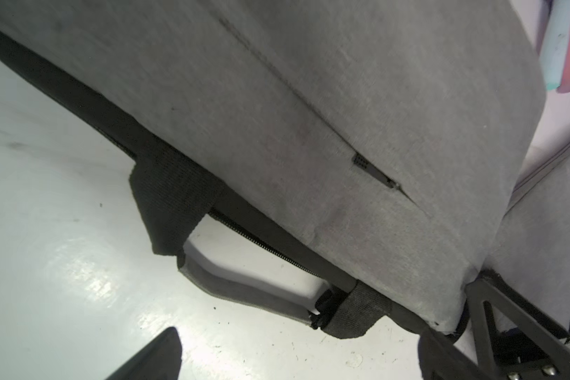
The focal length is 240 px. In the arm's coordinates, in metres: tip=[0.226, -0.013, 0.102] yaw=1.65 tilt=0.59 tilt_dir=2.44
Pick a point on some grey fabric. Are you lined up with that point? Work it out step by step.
Grey fabric: pixel (274, 86)
Spot straight below the gripper: (253, 272)
Gap right in the image: about 0.003 m
Gap up in the image: about 0.111 m
Image right, in the arm's axes = (cos(yaw), sin(yaw)) = (cos(1.65), sin(1.65)) = (-0.079, 0.997)
Image up, in the arm's axes = (-sin(yaw), cos(yaw)) = (-0.997, -0.079)
Move = gap right * image right + gap up * image up = 0.003 * (-0.079, 0.997) + 0.111 * (-0.997, -0.079) = (-0.111, -0.006) m
Target = tip + move = (0.226, -0.013) + (-0.111, -0.006) = (0.115, -0.019) m
Distance to move = sqrt((-0.111)^2 + (-0.006)^2) = 0.111 m
Lined up (within 0.02 m)? 0.111 >= 0.02, so no
